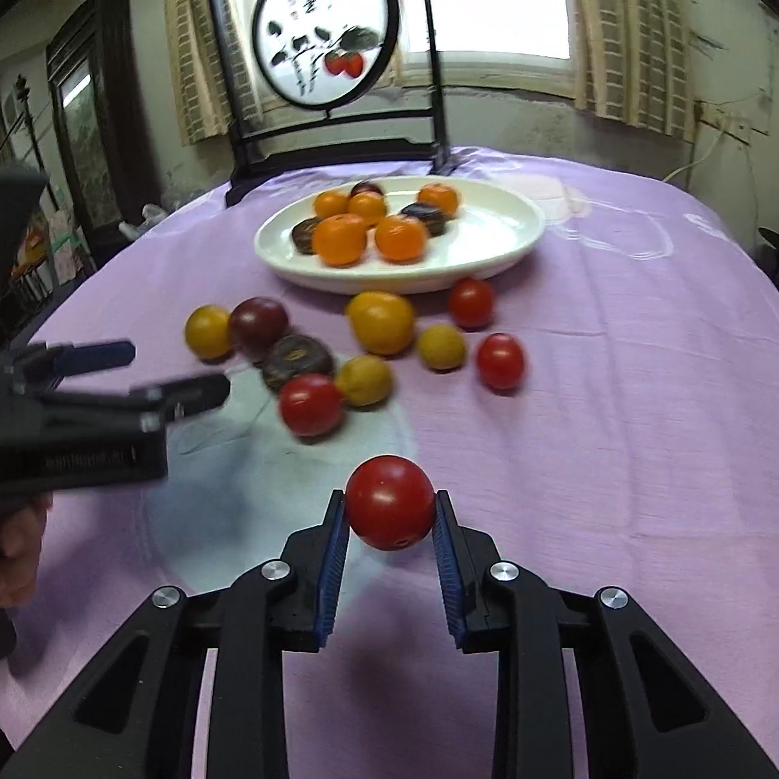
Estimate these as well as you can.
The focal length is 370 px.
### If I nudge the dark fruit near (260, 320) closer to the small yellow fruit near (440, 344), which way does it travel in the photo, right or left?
Right

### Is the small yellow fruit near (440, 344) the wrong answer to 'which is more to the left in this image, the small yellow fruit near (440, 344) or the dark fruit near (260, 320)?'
Yes

